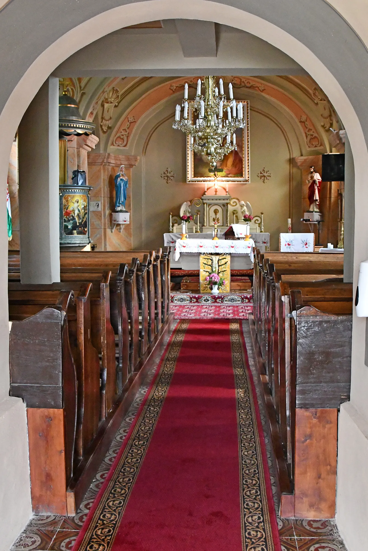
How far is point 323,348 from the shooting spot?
266 centimetres

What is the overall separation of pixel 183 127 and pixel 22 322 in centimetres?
803

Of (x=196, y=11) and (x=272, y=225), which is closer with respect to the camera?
(x=196, y=11)

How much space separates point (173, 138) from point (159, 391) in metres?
11.2

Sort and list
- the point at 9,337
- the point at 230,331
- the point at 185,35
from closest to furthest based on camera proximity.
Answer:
the point at 9,337 < the point at 185,35 < the point at 230,331

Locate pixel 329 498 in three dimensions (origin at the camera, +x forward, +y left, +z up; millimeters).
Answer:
(2652, -711, -1093)

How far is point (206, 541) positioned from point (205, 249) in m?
7.66

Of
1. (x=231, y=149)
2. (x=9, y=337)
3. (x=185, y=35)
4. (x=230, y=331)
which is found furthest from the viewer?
(x=231, y=149)

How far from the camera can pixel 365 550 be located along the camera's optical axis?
7.11 feet

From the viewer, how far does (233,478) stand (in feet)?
9.83

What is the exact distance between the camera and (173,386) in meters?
4.67

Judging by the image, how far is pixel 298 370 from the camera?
104 inches

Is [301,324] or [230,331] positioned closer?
[301,324]

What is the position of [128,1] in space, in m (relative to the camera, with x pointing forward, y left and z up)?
(2.61, 0.27, 1.32)

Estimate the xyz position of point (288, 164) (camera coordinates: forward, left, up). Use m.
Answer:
(14.56, -2.79, 2.97)

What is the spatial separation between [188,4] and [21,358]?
6.42ft

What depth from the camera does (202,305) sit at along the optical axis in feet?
28.6

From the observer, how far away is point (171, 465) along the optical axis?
10.3ft

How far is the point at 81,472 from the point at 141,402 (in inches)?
56.9

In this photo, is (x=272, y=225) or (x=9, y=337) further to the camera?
(x=272, y=225)

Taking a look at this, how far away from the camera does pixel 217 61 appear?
5340 mm

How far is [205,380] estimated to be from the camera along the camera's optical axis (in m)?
4.79

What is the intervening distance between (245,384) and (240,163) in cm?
1070
